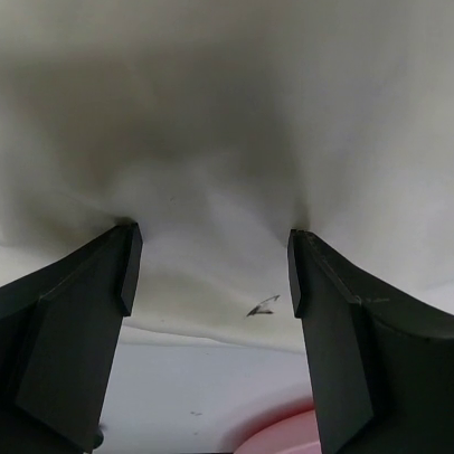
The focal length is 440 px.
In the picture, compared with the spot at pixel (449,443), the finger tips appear higher.
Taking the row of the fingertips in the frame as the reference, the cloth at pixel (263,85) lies above it.
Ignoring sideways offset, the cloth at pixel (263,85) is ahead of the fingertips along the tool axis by 1.3 centimetres.
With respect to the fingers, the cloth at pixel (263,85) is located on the right.
